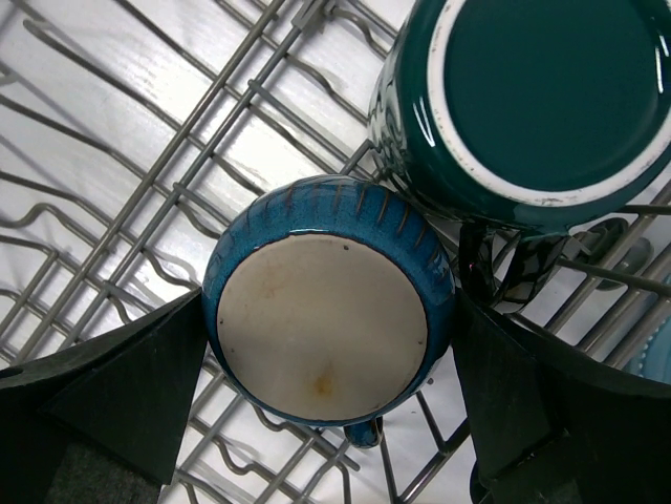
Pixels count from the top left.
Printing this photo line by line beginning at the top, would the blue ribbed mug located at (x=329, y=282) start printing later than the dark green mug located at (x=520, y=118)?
Yes.
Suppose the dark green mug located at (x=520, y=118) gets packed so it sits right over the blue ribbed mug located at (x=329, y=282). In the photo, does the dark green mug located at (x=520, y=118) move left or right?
Left.
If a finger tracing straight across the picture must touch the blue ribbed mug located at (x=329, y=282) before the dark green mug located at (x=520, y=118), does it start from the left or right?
Left.
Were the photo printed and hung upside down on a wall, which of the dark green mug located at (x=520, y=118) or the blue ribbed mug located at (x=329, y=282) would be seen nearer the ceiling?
The blue ribbed mug.
